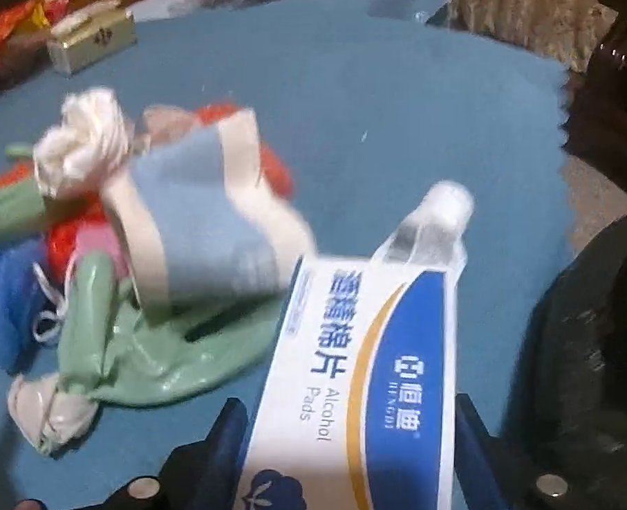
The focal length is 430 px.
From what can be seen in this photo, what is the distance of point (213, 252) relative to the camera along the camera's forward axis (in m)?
0.15

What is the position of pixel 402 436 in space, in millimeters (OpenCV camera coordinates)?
(21, 44, 95)

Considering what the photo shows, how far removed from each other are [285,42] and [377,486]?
472 mm

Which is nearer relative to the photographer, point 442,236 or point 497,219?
point 442,236

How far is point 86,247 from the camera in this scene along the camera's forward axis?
0.18 meters

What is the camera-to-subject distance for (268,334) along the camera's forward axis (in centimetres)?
17.5

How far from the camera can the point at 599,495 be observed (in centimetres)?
8.7

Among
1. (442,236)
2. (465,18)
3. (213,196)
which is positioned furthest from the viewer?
(465,18)

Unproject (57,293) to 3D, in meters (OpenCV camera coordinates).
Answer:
(-0.118, 0.015, 0.169)

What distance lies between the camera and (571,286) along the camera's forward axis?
0.16m

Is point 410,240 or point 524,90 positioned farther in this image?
point 524,90

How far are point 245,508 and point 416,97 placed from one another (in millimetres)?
335

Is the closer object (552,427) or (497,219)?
(552,427)

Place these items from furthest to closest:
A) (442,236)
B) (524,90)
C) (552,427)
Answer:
(524,90) → (442,236) → (552,427)

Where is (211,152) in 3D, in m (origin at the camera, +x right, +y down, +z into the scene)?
(-0.036, -0.036, 0.144)

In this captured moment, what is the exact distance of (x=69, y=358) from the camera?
0.15 meters

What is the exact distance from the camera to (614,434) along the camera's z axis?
0.10 meters

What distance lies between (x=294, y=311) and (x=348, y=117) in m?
0.23

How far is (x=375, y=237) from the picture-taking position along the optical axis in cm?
22.8

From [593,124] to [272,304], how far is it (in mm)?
1256

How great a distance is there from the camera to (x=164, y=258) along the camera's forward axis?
0.14 metres

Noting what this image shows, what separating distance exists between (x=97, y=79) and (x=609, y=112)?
1.23 meters

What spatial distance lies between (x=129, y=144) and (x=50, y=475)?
0.16 m
